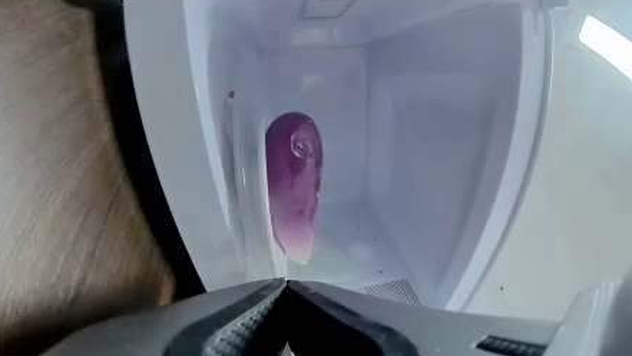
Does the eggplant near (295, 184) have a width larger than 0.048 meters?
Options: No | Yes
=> No
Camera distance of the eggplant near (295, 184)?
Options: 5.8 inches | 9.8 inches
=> 5.8 inches
